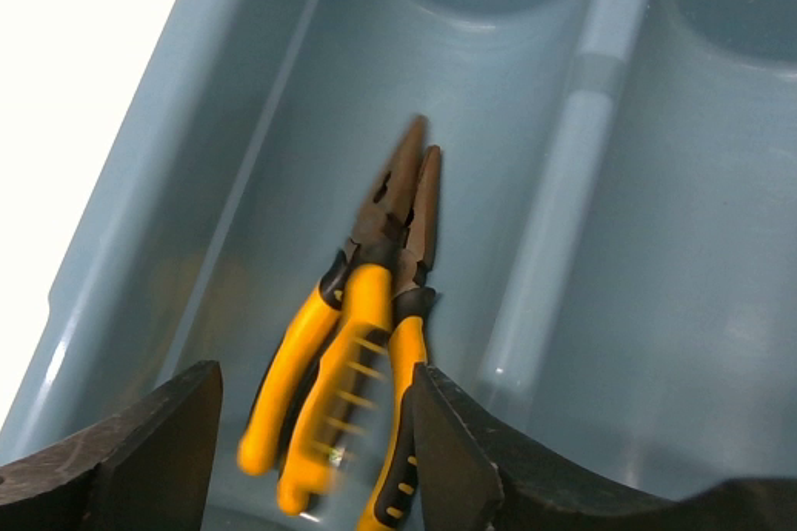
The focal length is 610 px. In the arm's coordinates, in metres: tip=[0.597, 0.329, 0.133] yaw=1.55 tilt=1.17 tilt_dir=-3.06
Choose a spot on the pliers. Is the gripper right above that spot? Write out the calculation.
Pliers: pixel (370, 302)
Spot straight below the gripper: (373, 415)
Offset right in the picture ~ 0.002 m
Offset up in the picture ~ 0.038 m
Picture right, in the arm's axes = (cos(yaw), sin(yaw)) = (cos(1.55), sin(1.55)) = (0.021, 1.000)
Picture up, in the arm's axes = (-sin(yaw), cos(yaw)) = (-1.000, 0.021)
Move = offset right * picture right + offset up * picture up = 0.002 * (0.021, 1.000) + 0.038 * (-1.000, 0.021) = (-0.038, 0.003) m
Goal = tip + move = (0.597, 0.329) + (-0.038, 0.003) = (0.559, 0.332) m
Distance to move = sqrt((-0.038)**2 + 0.003**2) = 0.038 m
Lined up (within 0.02 m)? 0.038 >= 0.02, so no
